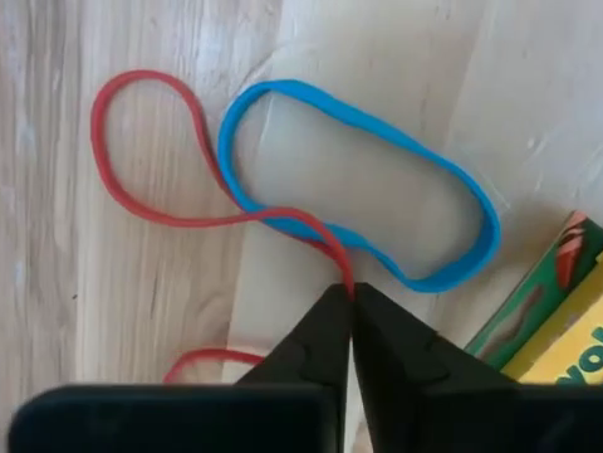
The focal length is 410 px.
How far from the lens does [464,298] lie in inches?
4.26

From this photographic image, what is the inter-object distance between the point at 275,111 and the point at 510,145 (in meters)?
0.057

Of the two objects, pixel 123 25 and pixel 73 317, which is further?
pixel 73 317

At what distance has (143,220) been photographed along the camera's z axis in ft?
0.352

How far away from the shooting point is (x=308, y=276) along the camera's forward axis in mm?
109

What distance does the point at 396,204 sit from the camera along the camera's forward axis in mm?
102

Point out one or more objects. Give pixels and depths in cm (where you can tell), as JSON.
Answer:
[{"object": "red band", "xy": [194, 189]}, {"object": "crayon box", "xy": [596, 329], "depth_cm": 9.5}, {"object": "blue band", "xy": [357, 189]}]

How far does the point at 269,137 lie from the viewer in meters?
0.099

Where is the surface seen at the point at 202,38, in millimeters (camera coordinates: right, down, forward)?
(-22, -43, 93)

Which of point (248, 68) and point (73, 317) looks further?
point (73, 317)

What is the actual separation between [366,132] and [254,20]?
0.117ft

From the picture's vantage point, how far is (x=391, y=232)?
10.4cm

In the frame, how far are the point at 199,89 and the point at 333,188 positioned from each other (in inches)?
1.56

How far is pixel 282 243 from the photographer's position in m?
0.107

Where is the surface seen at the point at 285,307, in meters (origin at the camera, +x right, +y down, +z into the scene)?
(-0.004, 0.022, 0.112)

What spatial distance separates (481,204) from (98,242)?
0.327 ft

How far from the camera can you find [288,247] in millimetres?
107
